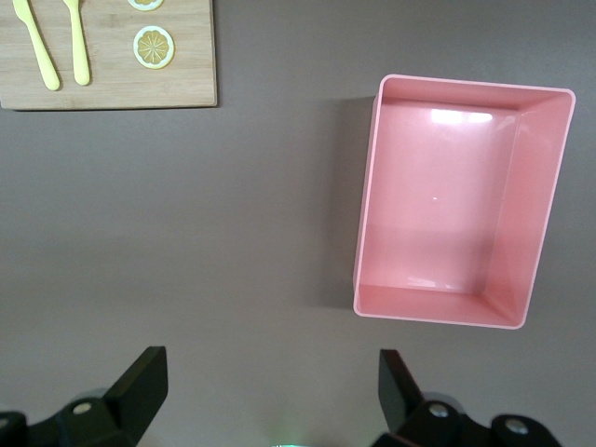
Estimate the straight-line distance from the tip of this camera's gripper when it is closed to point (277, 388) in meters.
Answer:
0.54

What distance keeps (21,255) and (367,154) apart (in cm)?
60.4

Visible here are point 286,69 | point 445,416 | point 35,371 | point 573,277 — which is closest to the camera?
point 445,416

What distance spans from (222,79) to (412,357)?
1.812 ft

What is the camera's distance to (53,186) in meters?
0.58

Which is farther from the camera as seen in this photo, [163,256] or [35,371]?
[35,371]

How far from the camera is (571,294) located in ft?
1.93

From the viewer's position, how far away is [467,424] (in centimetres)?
10.3

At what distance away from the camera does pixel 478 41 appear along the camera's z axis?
0.52m

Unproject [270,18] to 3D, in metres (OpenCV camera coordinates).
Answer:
(-0.043, -0.301, 0.521)

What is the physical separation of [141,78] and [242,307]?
1.294ft

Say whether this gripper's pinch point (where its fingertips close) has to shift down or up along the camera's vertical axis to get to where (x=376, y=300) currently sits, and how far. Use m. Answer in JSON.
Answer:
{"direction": "down", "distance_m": 0.054}

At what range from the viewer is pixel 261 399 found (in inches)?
25.60

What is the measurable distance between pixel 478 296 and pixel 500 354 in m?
0.12

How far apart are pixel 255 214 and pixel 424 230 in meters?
0.27

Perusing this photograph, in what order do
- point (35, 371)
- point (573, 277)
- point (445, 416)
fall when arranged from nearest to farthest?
point (445, 416), point (573, 277), point (35, 371)

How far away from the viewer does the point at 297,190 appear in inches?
22.52

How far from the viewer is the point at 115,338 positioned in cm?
63.6

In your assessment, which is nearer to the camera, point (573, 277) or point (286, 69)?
point (286, 69)

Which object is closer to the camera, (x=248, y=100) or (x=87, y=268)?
(x=248, y=100)

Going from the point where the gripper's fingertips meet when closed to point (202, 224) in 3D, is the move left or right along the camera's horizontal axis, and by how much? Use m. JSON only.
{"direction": "left", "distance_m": 0.149}

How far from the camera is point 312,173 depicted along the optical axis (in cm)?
56.6

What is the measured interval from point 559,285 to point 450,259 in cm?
18.7

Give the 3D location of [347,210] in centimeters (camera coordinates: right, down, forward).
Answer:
(7.6, -2.2, 57.6)

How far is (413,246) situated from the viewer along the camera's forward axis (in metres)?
0.58

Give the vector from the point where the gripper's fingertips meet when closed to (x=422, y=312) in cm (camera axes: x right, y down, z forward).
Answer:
(18.7, 6.6, 35.4)

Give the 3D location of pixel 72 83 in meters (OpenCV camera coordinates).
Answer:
(-0.343, -0.213, 0.537)
